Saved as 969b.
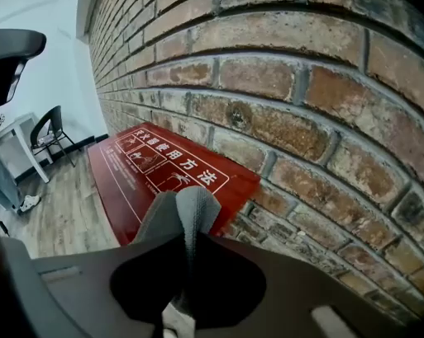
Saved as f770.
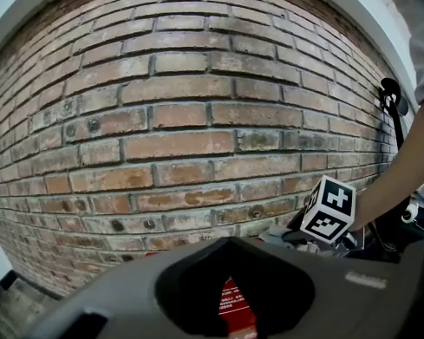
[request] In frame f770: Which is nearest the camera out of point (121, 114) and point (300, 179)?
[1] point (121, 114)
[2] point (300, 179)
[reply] 1
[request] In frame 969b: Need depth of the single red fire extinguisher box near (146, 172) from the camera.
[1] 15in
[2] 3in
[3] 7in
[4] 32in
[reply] 3
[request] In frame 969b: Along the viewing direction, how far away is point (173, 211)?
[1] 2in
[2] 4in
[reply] 2
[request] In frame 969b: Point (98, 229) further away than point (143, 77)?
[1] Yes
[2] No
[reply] 1
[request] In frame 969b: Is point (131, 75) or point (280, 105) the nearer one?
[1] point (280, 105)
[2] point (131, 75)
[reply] 1
